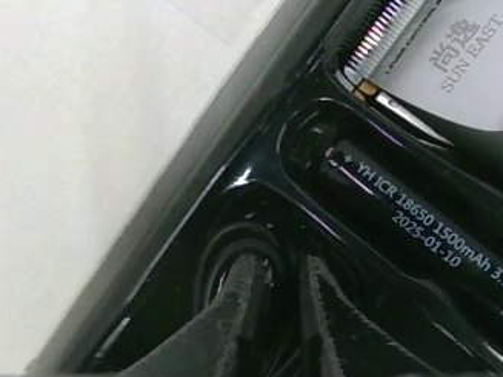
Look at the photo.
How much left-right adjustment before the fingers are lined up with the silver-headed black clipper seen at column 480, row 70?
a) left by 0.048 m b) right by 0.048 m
b
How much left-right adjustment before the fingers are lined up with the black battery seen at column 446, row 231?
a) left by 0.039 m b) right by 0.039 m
b
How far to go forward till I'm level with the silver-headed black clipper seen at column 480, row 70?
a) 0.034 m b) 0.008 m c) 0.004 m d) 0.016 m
a
